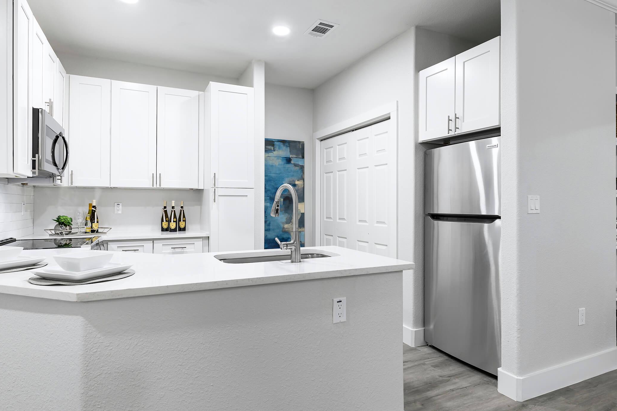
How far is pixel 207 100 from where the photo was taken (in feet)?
12.7

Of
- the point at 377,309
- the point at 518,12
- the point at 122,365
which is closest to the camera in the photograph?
the point at 122,365

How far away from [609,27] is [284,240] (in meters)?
3.61

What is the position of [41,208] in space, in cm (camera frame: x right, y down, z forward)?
(-256, 3, 375)

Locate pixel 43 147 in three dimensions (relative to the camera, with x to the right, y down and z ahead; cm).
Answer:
(-162, -35, 239)

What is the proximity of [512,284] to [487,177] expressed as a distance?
0.71 meters

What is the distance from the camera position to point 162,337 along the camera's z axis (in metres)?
1.43

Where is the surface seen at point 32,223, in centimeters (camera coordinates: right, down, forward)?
(-259, 17, 367)

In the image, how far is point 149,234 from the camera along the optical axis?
12.6 feet

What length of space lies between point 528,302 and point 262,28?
2857 mm

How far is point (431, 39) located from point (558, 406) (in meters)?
2.80

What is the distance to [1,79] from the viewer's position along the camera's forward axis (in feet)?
6.85

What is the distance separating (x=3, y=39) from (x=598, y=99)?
3674 mm

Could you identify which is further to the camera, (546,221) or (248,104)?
(248,104)

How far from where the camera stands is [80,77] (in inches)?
142

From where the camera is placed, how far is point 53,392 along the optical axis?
1.34 meters

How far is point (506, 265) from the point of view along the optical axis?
2.37 m

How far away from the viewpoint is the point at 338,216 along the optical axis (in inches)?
174

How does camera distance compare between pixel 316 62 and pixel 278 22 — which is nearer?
pixel 278 22

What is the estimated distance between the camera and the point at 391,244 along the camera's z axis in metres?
3.45

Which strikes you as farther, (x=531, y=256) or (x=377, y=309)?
(x=531, y=256)

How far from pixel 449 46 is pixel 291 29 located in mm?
1377

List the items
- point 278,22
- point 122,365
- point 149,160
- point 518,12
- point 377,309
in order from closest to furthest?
point 122,365
point 377,309
point 518,12
point 278,22
point 149,160
